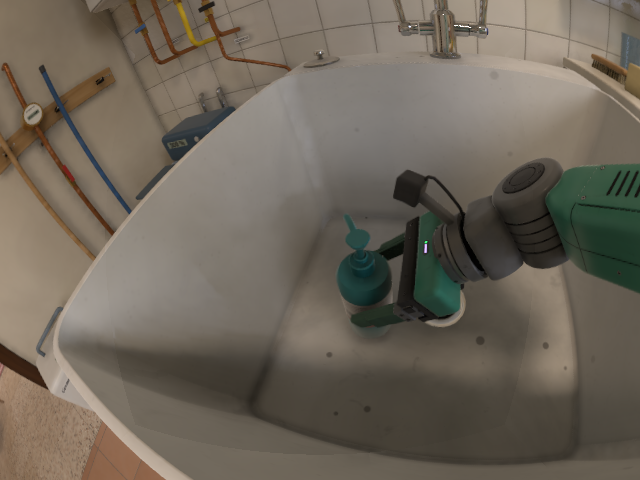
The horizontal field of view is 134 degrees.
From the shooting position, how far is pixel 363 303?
1.020 ft

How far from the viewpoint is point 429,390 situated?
1.057ft

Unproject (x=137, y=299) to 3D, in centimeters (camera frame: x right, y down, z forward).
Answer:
(-16.7, 5.4, 20.7)

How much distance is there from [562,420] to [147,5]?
63.51 inches

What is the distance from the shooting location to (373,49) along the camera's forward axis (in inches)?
26.03

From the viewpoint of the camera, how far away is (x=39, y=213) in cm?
61.4

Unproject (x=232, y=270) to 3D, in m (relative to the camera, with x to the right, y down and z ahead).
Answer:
(-0.111, 0.039, 0.333)

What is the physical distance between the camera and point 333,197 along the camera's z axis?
0.573 metres

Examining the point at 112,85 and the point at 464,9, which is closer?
the point at 464,9

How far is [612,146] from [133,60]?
1574mm

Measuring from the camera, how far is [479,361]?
327mm

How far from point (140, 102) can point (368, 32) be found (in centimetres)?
103.6

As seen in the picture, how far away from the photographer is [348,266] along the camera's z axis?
32.3cm

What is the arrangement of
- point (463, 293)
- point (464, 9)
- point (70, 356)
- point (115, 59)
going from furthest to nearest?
point (115, 59) → point (464, 9) → point (463, 293) → point (70, 356)

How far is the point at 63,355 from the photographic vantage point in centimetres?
11.4

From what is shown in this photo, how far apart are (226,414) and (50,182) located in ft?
3.452

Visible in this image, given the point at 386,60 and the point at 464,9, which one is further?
the point at 464,9

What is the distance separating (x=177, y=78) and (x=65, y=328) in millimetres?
1133

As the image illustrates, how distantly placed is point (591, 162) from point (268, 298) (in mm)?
589

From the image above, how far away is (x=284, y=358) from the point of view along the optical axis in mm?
406

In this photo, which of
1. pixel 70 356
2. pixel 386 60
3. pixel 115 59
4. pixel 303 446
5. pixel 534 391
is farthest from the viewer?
pixel 115 59

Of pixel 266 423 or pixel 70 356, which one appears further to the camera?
pixel 266 423

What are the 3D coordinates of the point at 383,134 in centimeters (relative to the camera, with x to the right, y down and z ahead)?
(10.8, -18.0, 43.5)
